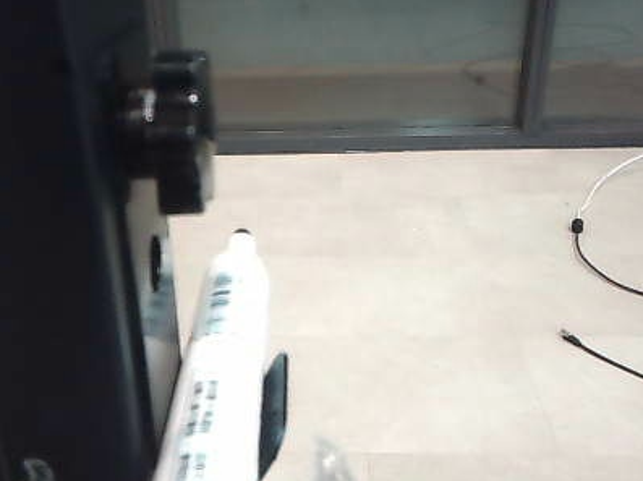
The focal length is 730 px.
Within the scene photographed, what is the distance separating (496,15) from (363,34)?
36.0cm

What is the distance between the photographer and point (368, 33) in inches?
79.96

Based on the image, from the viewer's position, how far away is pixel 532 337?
148.9cm

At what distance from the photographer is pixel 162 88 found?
8.7 cm

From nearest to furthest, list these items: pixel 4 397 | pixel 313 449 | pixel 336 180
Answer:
pixel 4 397 < pixel 313 449 < pixel 336 180

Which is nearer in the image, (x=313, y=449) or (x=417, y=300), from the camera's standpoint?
(x=313, y=449)

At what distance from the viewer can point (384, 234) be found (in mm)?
1827

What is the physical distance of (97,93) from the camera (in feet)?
0.260

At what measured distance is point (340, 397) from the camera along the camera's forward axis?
1.335m

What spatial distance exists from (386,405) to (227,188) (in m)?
0.917

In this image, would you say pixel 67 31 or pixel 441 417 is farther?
pixel 441 417

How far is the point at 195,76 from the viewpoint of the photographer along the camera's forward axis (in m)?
0.088

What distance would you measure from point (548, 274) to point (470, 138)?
629mm

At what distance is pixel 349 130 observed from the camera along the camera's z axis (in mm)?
2167

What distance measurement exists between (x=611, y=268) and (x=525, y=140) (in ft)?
1.991

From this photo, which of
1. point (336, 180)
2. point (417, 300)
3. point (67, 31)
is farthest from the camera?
point (336, 180)

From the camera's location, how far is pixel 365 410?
4.288 ft

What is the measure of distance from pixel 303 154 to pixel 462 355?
0.952m

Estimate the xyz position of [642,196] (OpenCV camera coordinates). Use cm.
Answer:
(82.7, -11.6, 200.1)

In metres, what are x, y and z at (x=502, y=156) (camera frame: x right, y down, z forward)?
(0.533, -0.251, 2.227)

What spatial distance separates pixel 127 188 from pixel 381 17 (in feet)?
6.645

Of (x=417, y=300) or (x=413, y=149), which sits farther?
(x=413, y=149)

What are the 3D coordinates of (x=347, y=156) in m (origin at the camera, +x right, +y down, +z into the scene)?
(0.078, -0.253, 2.208)
